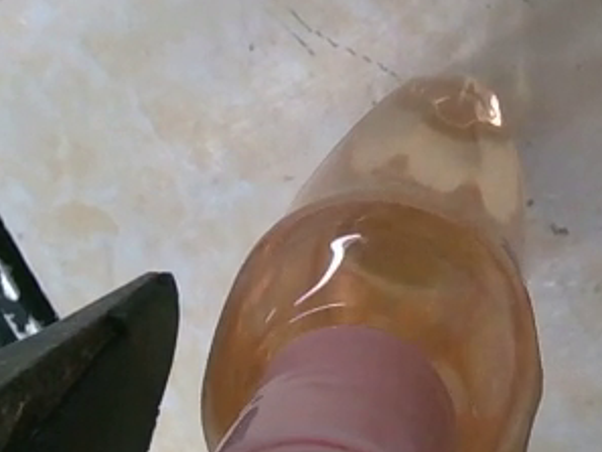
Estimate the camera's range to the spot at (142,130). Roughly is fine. Roughly 301 millimetres
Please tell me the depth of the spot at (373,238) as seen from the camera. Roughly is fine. Roughly 121 millimetres
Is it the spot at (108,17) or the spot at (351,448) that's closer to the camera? The spot at (351,448)
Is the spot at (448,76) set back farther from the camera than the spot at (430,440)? Yes
